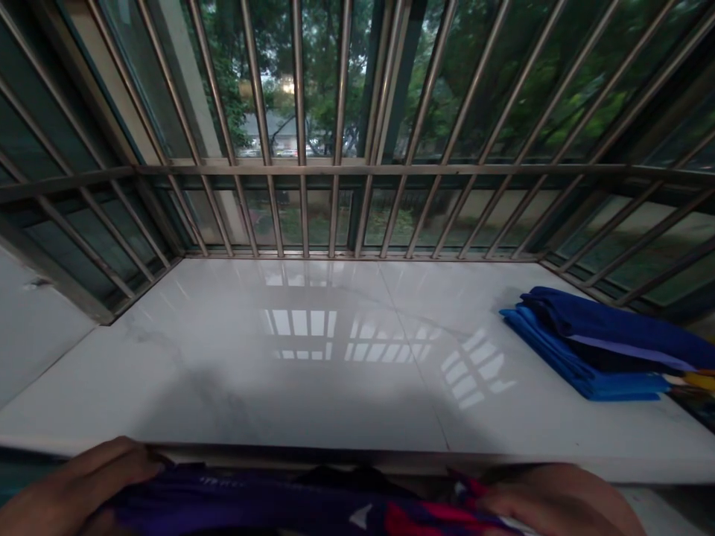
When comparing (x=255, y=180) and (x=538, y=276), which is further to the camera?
(x=538, y=276)

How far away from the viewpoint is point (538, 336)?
2.087 ft

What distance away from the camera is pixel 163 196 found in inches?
27.41

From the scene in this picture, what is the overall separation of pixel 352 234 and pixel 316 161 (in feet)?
1.211

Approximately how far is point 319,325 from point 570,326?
1051 mm

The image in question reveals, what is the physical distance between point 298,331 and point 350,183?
113.7cm

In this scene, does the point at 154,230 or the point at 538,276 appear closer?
the point at 154,230

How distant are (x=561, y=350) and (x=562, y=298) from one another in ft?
0.497

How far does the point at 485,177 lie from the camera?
805 mm

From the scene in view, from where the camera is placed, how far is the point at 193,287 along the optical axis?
927 millimetres

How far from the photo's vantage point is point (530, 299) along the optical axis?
2.393 ft

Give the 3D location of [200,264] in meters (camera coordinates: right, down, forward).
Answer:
(-0.652, -0.017, 0.862)

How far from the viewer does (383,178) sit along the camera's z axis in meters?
0.728

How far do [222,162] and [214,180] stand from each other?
0.261 feet

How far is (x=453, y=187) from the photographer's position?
0.770 meters

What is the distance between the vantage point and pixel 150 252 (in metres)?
0.678

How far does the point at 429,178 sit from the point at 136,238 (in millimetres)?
947

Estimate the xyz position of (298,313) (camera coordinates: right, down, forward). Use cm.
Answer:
(-32.9, 33.8, 125.4)

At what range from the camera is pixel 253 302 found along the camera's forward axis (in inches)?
43.88

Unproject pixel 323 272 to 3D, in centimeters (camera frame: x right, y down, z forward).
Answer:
(-15.4, 2.7, 100.1)
